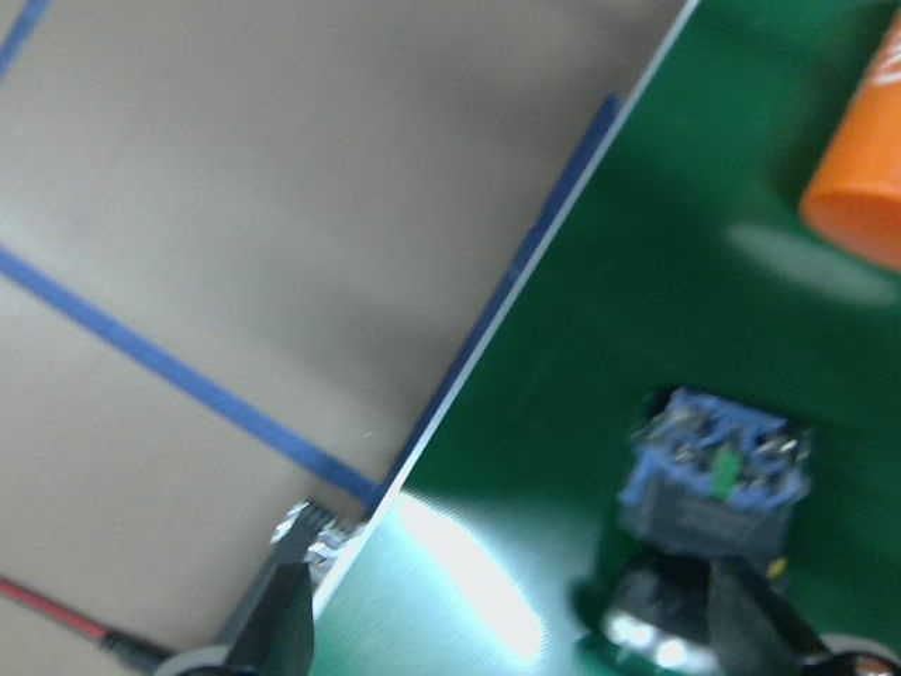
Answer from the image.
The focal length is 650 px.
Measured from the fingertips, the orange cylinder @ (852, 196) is 13 cm away.
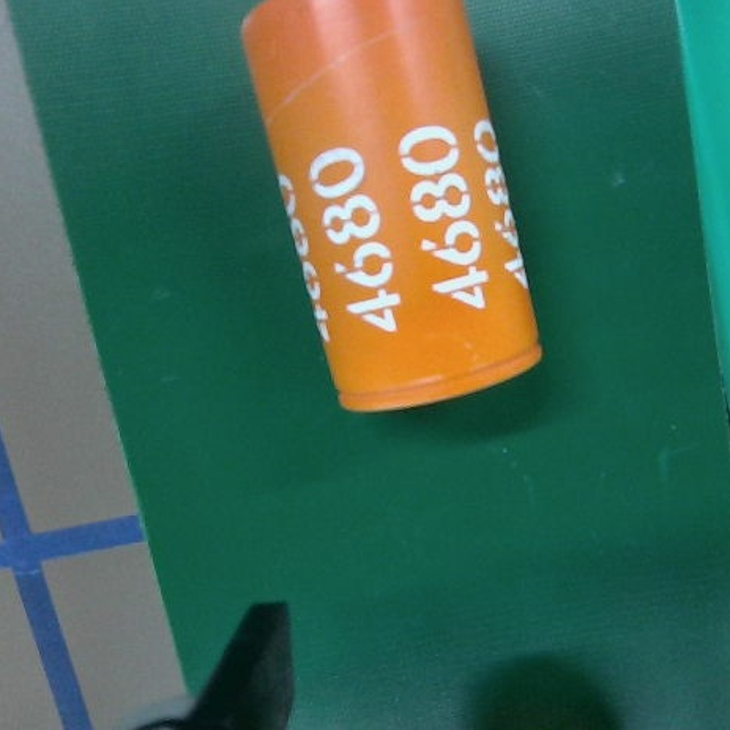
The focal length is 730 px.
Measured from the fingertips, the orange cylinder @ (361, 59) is 12 cm away.
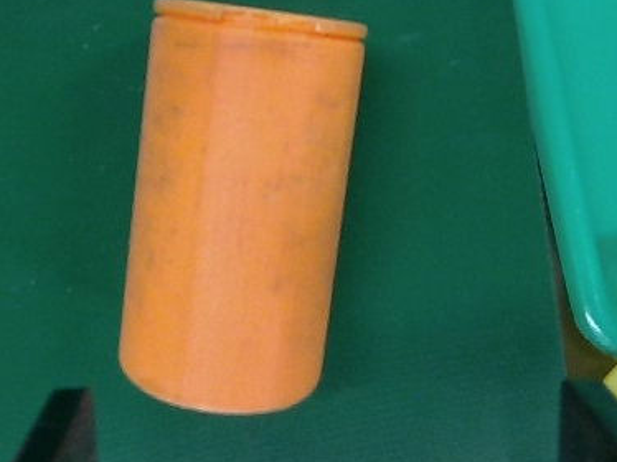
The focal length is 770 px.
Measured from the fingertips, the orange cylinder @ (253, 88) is 7 cm away.
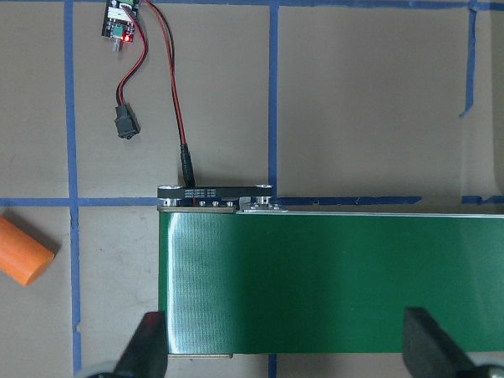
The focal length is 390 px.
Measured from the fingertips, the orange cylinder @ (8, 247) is 39 cm away.
